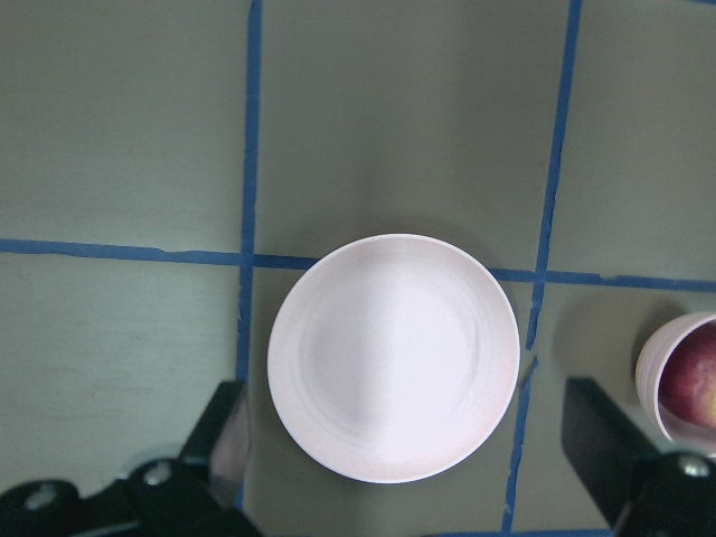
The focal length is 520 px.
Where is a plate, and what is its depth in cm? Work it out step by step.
Location: (394, 344)
Endpoints: (267, 358), (518, 358)
Size in the image = 518 - 267 = 251 px
Actual size ≈ 19.9 cm
Distance from the camera = focal length × actual size / size in the image = 520 × 19.9 / 251 = 41.2 cm
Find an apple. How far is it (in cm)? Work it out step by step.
Location: (687, 386)
Endpoints: (687, 336), (687, 420)
Size in the image = 420 - 336 = 84 px
Actual size ≈ 6.7 cm
Distance from the camera = focal length × actual size / size in the image = 520 × 6.7 / 84 = 41.5 cm
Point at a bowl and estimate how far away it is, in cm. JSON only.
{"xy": [665, 340], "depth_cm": 42.6}
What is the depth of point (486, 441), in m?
0.458
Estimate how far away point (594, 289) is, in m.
0.450
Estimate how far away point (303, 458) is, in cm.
43.4
